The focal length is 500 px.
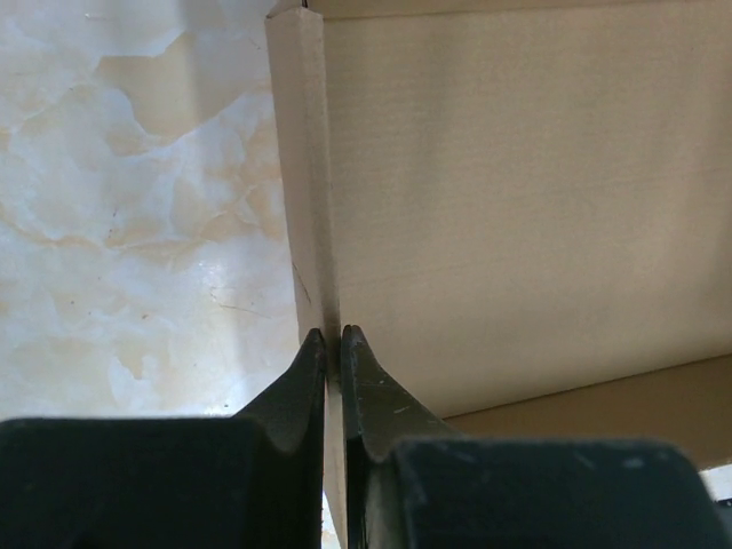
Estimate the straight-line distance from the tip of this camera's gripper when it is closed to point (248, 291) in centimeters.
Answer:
5.6

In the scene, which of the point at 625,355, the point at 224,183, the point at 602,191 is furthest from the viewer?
the point at 625,355

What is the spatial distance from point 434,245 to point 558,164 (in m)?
0.06

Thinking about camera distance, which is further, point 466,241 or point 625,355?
point 625,355

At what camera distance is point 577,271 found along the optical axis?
23.4 centimetres

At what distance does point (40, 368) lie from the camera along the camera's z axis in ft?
0.58

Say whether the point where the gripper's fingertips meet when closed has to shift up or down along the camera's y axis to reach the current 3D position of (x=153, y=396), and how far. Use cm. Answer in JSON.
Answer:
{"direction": "down", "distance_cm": 3.0}

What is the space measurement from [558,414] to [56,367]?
0.750 ft

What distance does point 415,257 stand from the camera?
0.20 meters

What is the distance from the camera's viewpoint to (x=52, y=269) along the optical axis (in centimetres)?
16.4

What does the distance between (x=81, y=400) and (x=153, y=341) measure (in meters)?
0.04

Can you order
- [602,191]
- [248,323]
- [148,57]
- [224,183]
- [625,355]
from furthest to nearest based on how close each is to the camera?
[625,355] > [602,191] > [248,323] > [224,183] > [148,57]

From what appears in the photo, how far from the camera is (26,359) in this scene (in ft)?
0.57

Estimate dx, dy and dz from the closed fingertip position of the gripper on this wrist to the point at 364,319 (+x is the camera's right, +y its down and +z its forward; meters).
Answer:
(0.008, 0.000, 0.060)

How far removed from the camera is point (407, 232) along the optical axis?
199 millimetres

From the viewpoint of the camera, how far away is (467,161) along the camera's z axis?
0.19 metres

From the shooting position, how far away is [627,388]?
0.27 m

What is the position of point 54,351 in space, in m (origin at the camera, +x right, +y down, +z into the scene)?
(-0.116, 0.029, 0.176)

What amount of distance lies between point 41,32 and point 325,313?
0.379 ft

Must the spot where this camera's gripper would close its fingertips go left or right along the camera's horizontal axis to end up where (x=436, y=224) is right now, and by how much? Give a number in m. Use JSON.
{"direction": "right", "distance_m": 0.037}

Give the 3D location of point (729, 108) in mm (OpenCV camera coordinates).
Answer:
(157, -72, 221)

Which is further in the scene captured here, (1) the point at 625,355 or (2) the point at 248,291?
(1) the point at 625,355

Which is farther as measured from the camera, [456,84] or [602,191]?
[602,191]

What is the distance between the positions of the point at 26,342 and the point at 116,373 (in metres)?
0.03

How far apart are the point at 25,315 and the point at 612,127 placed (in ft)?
0.78

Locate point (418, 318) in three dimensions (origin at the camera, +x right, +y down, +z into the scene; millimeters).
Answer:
(22, 19, 217)

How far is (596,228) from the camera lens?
0.743 feet
